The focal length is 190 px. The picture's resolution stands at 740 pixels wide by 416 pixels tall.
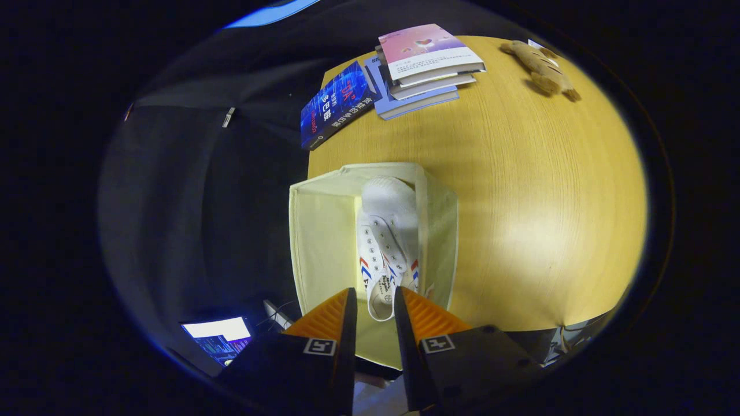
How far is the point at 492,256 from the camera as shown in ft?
0.83

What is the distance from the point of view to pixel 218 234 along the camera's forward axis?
549 mm

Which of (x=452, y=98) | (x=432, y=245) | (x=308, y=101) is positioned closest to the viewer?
(x=432, y=245)

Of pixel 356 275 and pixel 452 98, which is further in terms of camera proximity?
pixel 356 275

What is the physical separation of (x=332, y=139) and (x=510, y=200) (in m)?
0.43

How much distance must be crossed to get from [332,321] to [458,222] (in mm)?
257

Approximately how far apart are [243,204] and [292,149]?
381 mm

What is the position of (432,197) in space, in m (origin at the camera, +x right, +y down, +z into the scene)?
(0.048, -0.018, 0.154)

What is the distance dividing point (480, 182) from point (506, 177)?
0.150ft

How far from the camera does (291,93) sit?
0.63m

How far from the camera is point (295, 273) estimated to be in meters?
0.26

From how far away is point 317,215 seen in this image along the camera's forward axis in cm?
28.9

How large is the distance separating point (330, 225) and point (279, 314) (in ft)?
2.04

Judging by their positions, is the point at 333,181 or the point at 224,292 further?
the point at 224,292

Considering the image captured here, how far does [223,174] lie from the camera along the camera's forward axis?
0.57 m

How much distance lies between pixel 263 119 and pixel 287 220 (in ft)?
1.89

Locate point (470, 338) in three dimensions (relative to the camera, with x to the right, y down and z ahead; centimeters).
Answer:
(4.4, 6.4, 6.1)

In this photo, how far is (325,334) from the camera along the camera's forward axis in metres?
0.08

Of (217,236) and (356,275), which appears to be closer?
(356,275)

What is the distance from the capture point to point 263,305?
24.96 inches

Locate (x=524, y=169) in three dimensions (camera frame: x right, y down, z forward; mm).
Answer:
(230, -82, 217)

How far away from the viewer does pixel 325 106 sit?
0.38 meters

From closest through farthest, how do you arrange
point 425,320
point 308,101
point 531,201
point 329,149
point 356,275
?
point 425,320 → point 531,201 → point 356,275 → point 329,149 → point 308,101
